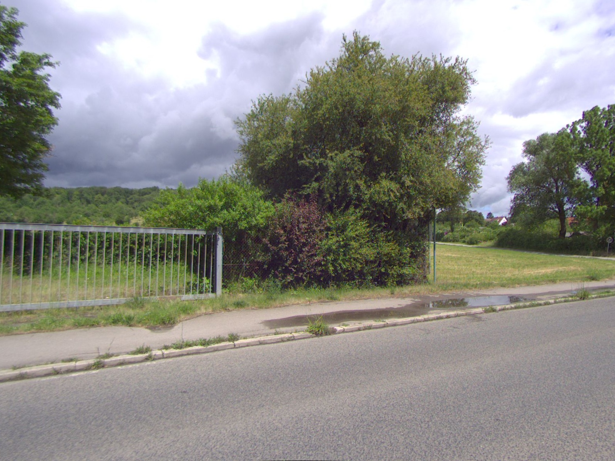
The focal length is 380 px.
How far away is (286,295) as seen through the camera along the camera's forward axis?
9.09 m

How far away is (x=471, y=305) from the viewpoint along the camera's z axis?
864 centimetres

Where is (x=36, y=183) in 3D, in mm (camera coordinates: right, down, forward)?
(-11453, -1914, 15941)

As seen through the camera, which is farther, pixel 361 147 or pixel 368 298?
pixel 361 147

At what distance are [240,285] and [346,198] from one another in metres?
4.05

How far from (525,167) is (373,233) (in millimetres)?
47725

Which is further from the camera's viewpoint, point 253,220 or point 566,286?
point 566,286

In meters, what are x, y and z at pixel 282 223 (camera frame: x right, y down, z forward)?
(-0.70, -0.20, 10.31)

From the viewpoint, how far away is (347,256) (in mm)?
11039

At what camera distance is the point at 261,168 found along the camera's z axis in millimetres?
13625

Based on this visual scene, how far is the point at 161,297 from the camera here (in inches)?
348

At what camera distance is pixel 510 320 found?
7372 mm

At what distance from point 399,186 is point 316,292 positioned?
4.26 m

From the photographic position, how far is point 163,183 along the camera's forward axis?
9906mm

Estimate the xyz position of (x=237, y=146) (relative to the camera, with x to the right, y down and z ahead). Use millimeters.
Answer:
(-2578, -2953, 13947)

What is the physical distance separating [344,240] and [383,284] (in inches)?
87.2

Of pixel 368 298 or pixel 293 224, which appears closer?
pixel 368 298

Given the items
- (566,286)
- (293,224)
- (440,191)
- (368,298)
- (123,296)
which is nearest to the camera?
(123,296)

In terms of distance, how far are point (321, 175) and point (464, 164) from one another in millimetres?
5273

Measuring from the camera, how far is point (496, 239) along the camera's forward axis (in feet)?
193

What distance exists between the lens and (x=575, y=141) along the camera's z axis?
141ft

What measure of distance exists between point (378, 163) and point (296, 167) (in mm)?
2680

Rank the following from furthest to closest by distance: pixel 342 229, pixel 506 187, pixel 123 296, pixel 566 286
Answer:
pixel 506 187 → pixel 566 286 → pixel 342 229 → pixel 123 296
